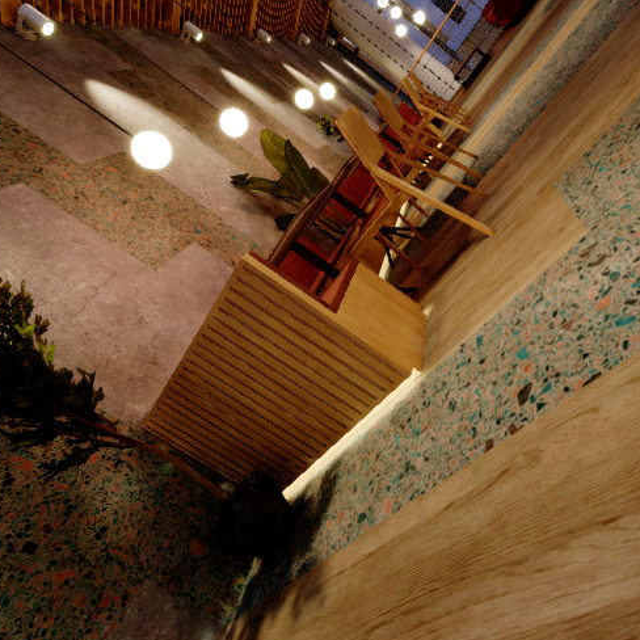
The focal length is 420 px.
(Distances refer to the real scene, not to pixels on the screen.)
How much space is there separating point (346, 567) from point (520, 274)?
1.05m

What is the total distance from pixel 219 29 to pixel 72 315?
7.18 m

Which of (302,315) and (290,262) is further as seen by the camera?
(290,262)

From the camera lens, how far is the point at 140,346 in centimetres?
255

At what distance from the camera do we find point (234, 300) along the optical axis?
1625mm

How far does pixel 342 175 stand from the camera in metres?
2.74

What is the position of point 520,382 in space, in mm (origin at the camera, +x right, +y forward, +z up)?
(505, 1031, -154)

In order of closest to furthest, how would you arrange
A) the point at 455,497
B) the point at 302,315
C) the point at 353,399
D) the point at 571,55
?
the point at 455,497 → the point at 302,315 → the point at 353,399 → the point at 571,55

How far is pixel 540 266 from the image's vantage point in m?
1.25

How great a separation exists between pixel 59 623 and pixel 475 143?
12.5 feet

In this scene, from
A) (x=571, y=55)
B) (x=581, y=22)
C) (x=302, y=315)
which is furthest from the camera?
(x=581, y=22)

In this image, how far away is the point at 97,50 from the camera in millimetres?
4539

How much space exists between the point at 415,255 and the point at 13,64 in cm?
374

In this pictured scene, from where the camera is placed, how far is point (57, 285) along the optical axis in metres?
2.52

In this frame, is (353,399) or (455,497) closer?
(455,497)

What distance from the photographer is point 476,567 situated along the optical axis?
842 mm

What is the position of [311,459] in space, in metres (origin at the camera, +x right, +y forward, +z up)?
(-0.03, 2.03, -0.64)

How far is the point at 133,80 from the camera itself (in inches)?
178

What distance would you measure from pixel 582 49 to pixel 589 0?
3.52ft

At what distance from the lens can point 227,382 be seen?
6.19ft

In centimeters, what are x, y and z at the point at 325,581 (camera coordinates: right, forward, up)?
(3, 137, -79)

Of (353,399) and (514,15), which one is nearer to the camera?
(353,399)

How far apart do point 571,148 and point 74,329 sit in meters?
2.58
